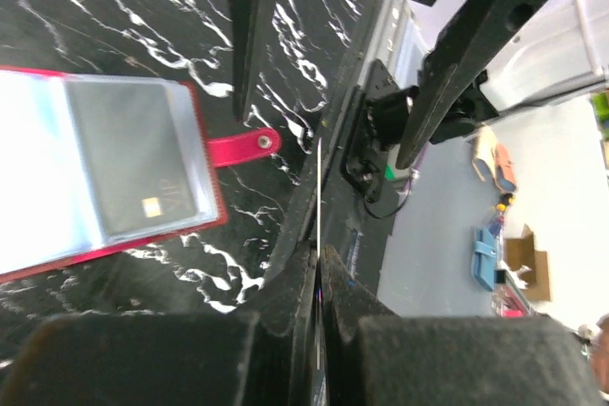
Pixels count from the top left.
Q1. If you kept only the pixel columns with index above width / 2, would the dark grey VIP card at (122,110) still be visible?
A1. no

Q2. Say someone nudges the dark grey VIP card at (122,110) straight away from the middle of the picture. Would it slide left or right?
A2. left

